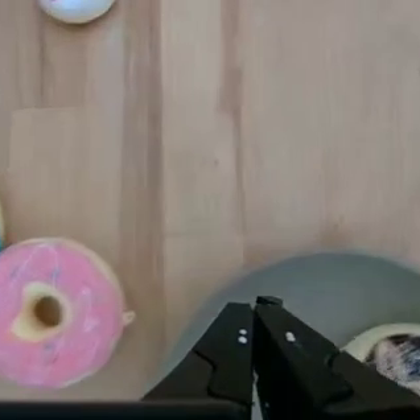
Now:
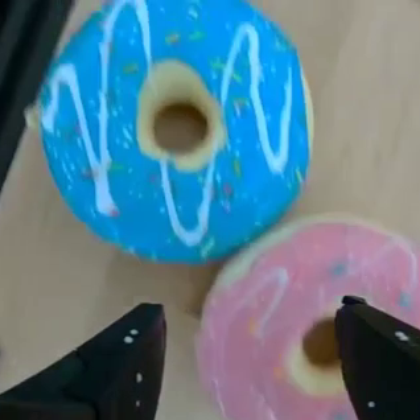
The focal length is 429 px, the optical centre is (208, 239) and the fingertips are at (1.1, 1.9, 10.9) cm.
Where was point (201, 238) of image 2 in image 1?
out of view
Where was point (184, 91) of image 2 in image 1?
out of view
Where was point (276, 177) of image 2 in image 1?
out of view
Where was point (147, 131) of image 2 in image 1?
out of view
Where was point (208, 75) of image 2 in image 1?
out of view
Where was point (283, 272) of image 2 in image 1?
out of view
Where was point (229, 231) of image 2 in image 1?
out of view
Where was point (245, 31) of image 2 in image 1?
out of view
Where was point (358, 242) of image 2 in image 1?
[20, 254]
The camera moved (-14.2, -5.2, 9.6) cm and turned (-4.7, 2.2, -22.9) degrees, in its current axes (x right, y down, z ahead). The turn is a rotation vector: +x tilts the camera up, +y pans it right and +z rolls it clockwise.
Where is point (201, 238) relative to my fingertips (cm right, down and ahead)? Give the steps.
Same point in image 1: out of view, so can't triangulate
Depth by eye ~ 12.4 cm
Right of the camera = (x - centre x) * depth / focal length = (201 - 208) * 12.4 / 429 = -0.2 cm
Down from the camera = (y - centre y) * depth / focal length = (238 - 239) * 12.4 / 429 = 0.0 cm
Offset = (right, down, depth) - fingertips = (-0.2, 0.0, 12.4) - (1.1, 1.9, 10.9) = (-1.3, -1.9, 1.5) cm
If I closed now, would that point be between the fingertips? no
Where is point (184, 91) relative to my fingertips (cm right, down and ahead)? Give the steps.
Same point in image 1: out of view, so can't triangulate
Depth by eye ~ 12.7 cm
Right of the camera = (x - centre x) * depth / focal length = (184 - 208) * 12.7 / 429 = -0.7 cm
Down from the camera = (y - centre y) * depth / focal length = (91 - 239) * 12.7 / 429 = -4.4 cm
Offset = (right, down, depth) - fingertips = (-0.7, -4.4, 12.7) - (1.1, 1.9, 10.9) = (-1.8, -6.3, 1.8) cm
If I closed now, would that point be between the fingertips? no
